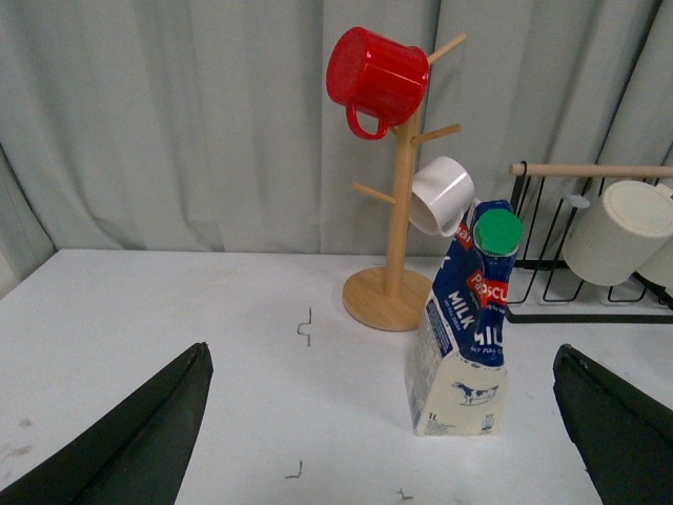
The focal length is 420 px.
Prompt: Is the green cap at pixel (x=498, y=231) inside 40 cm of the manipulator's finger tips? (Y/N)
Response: Y.

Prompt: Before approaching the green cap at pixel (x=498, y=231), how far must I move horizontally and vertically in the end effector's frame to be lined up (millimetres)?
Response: Right: 100 mm, then down: 55 mm.

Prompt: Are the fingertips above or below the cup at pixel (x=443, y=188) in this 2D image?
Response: Below.

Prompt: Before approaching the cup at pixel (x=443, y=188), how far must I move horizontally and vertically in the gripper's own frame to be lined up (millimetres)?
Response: Right: 111 mm, then down: 97 mm.

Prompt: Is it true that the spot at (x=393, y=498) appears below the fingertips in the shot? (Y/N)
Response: Y.

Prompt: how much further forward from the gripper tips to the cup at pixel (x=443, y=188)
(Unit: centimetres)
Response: 36.7 cm.

